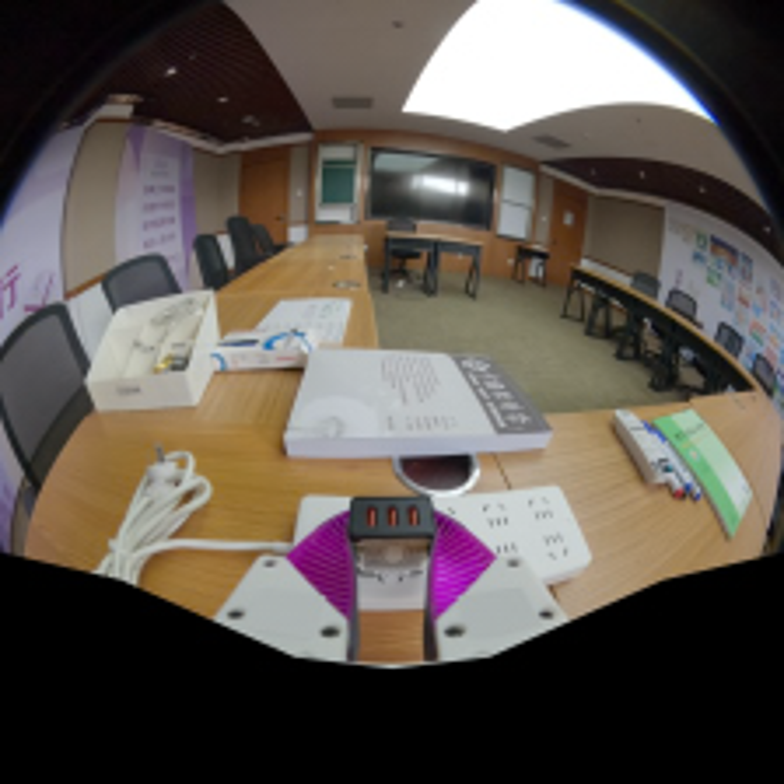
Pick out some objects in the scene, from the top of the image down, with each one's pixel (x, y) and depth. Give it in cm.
large black television: [404, 183], 431.6 cm
black mesh chair: [260, 232], 252.8 cm
black desk: [397, 239], 332.1 cm
black mesh chair: [246, 250], 195.8 cm
black mesh chair: [208, 253], 134.6 cm
black desk: [526, 253], 500.0 cm
black mesh chair: [400, 257], 389.5 cm
black mesh chair: [631, 334], 281.5 cm
thick white book: [348, 404], 33.1 cm
white power strip: [537, 526], 20.1 cm

